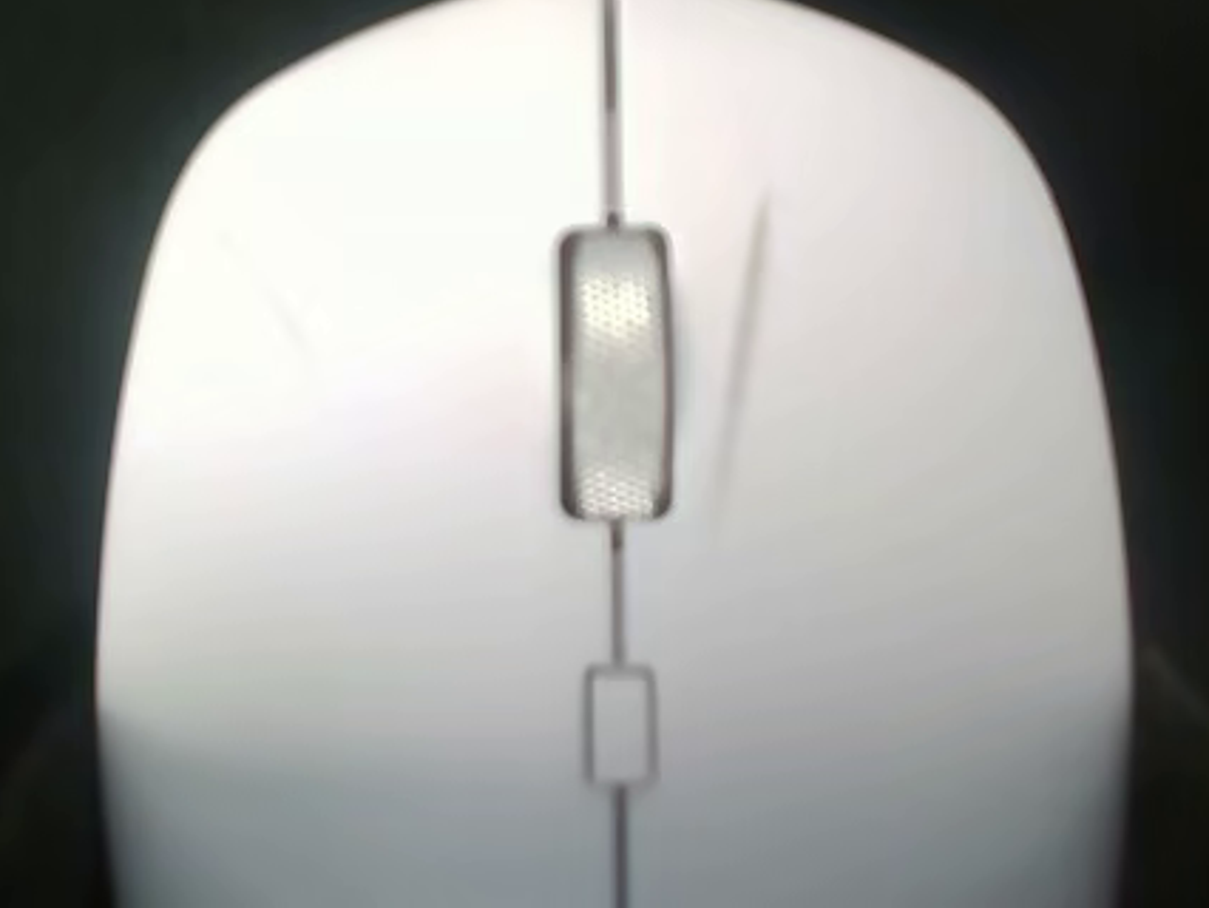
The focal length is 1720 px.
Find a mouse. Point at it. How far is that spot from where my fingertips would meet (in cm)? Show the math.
Where the fingertips would meet: pixel (588, 657), depth ≈ 12.4 cm
Mouse: pixel (611, 523), depth ≈ 9.5 cm
Ahead = object depth - fingertip depth = 9.5 - 12.4 = -2.9 cm
Right of the fingertips ≈ 0.0 cm
Down from the fingertips ≈ -1.4 cm
Total distance = √(ahead² + right² + down²) = √((-2.9)² + 0.0² + (-1.4)²) = 3.2 cm
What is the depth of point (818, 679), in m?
0.095
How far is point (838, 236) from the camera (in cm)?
9.9
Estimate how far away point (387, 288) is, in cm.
9.7
